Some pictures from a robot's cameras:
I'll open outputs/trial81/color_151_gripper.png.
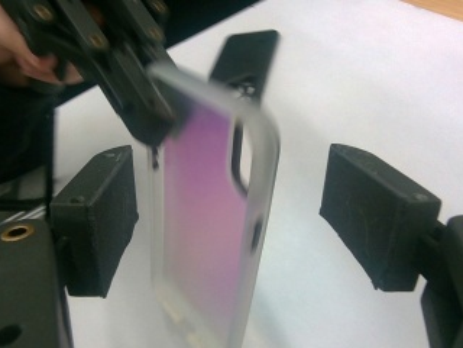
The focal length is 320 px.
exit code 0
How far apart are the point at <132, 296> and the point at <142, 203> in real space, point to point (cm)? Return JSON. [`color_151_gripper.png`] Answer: {"value_cm": 9.4}
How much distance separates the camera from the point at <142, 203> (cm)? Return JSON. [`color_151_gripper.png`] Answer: {"value_cm": 31.4}
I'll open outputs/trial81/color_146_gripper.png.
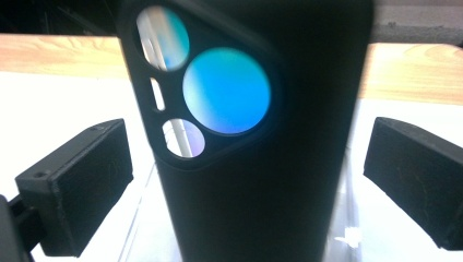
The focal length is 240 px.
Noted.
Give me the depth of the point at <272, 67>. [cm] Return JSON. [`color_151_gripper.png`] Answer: {"value_cm": 39.9}
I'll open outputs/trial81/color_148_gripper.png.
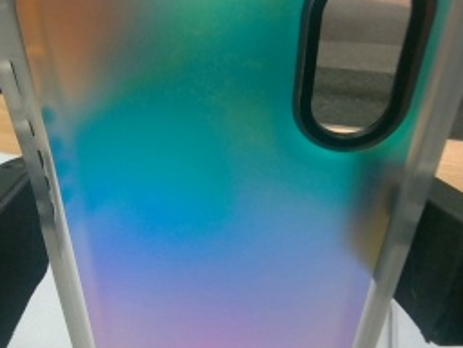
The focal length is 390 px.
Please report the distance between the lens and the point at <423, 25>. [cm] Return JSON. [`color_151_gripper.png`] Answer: {"value_cm": 37.8}
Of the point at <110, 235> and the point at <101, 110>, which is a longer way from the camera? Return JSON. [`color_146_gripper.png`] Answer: {"value": "point at <101, 110>"}
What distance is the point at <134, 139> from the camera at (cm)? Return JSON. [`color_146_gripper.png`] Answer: {"value_cm": 22.9}
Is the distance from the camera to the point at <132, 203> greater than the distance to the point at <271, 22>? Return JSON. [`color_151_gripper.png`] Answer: {"value": false}
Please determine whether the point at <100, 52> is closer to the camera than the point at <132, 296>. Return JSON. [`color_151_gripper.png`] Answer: {"value": true}
